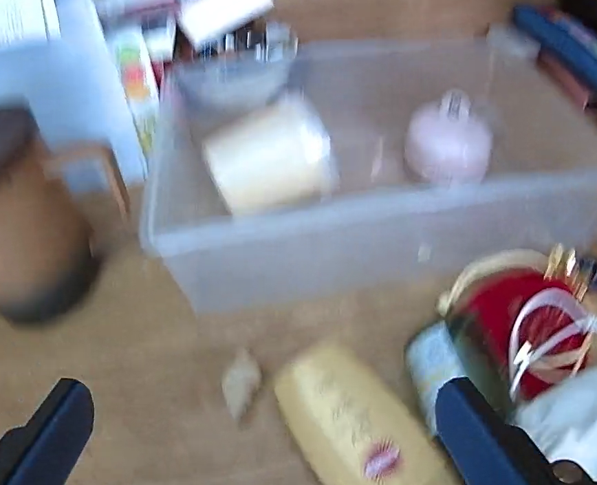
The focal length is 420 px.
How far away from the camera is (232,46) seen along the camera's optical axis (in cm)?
29.7

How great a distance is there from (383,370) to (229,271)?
0.291ft

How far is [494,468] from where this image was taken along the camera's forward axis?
0.238ft

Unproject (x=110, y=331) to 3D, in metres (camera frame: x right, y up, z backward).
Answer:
(-0.107, -0.050, -0.220)

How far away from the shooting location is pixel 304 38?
0.361 metres

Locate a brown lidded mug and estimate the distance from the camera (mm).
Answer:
[5,219], 166 mm

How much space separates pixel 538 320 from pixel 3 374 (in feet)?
1.011

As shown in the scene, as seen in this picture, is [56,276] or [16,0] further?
[56,276]

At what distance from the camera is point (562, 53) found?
325mm

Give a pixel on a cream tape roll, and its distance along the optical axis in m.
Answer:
(266,157), 0.230 m

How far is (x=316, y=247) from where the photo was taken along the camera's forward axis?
0.621ft

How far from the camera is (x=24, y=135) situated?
0.164 m

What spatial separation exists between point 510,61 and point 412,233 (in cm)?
17.2

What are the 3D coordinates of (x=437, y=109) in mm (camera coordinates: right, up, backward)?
(93, 90, -264)

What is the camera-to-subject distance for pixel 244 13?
0.952ft

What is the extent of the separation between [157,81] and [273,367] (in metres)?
0.210

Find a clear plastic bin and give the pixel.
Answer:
(376,232)

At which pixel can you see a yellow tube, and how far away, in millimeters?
[369,459], 153 millimeters

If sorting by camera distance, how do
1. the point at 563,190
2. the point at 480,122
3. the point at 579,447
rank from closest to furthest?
the point at 579,447 < the point at 563,190 < the point at 480,122

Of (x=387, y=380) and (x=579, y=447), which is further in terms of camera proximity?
(x=387, y=380)

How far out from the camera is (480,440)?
0.081 metres
